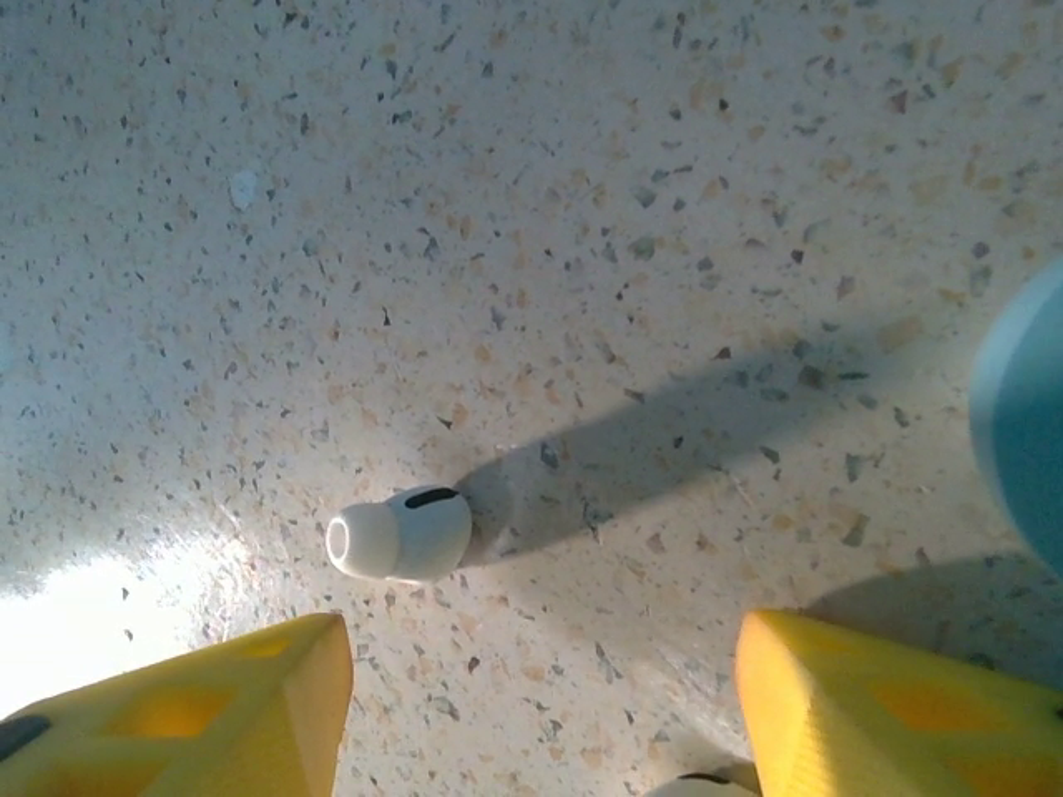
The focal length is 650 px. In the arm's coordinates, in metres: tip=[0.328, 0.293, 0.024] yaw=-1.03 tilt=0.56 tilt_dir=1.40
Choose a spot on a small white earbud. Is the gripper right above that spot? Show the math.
Small white earbud: pixel (407, 538)
Spot straight below the gripper: (579, 611)
Error right in the picture ~ -0.022 m
Error up in the picture ~ 0.013 m
Picture right, in the arm's axes = (cos(yaw), sin(yaw)) = (cos(-1.03), sin(-1.03)) = (0.515, -0.857)
Picture up, in the arm's axes = (-sin(yaw), cos(yaw)) = (0.857, 0.515)
Move = error right * picture right + error up * picture up = -0.022 * (0.515, -0.857) + 0.013 * (0.857, 0.515) = (0.000, 0.026) m
Goal = tip + move = (0.328, 0.293) + (0.000, 0.026) = (0.328, 0.319) m
Distance to move = sqrt(0.000**2 + 0.026**2) = 0.026 m
Lined up (within 0.02 m)? 0.026 >= 0.02, so no
